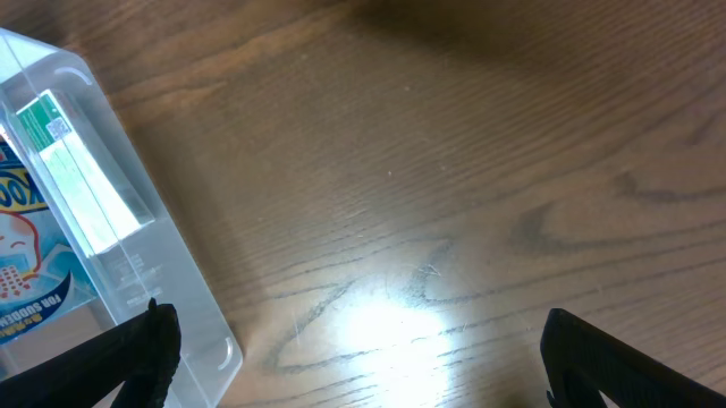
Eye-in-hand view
> gripper pushed 10 inches where it points... still short of the container near x=69, y=141? (Y/N)
N
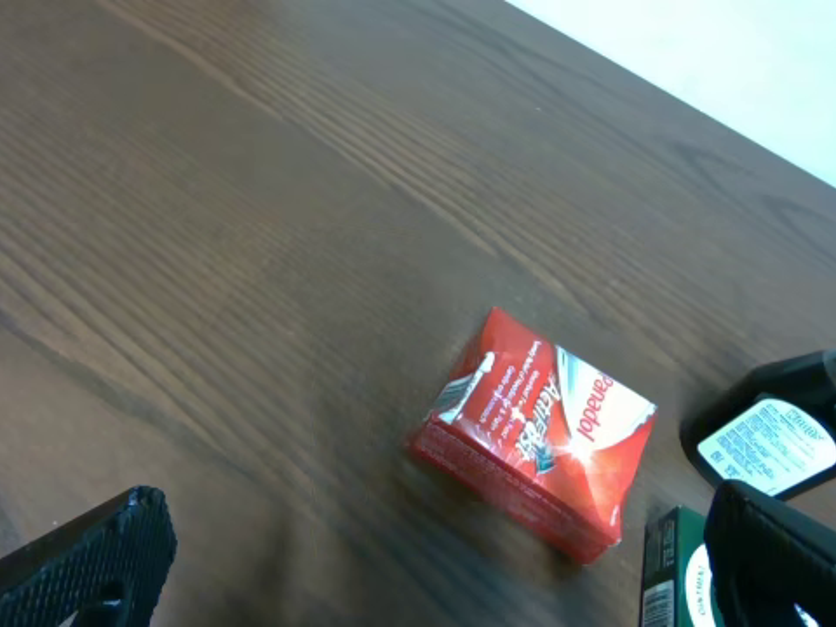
> gripper pushed 8 inches where it points... still short of the bottle near x=791, y=427? (Y/N)
N
